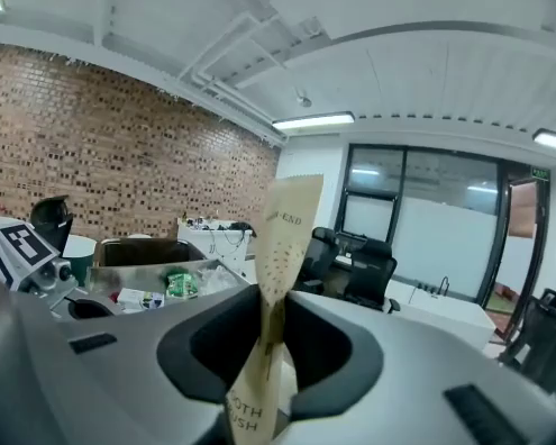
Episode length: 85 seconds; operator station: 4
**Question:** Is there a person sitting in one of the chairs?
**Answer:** No, nobody is sitting in the chairs.

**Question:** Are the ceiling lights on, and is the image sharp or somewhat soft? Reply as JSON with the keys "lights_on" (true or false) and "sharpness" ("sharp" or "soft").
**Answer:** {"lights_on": true, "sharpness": "soft"}

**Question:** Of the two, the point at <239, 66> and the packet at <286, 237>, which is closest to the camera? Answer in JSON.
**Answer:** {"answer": "packet at <286, 237>"}

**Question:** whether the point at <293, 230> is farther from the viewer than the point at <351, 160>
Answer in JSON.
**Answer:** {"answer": false}

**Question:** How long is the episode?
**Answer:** 85 seconds

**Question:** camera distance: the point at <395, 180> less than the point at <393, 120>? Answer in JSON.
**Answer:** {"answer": false}

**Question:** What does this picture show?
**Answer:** A gripper holds a tan paper packet upright in an office with a brick wall, black chairs, white desks and a bin of assorted items.

